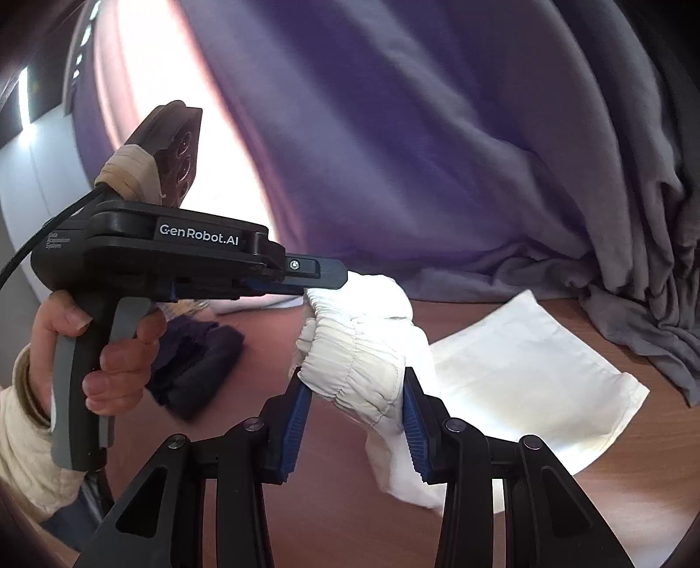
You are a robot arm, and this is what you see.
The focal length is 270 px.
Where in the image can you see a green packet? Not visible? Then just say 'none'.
none
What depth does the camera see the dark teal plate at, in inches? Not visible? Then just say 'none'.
none
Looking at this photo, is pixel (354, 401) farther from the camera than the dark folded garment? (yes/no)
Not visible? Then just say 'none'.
No.
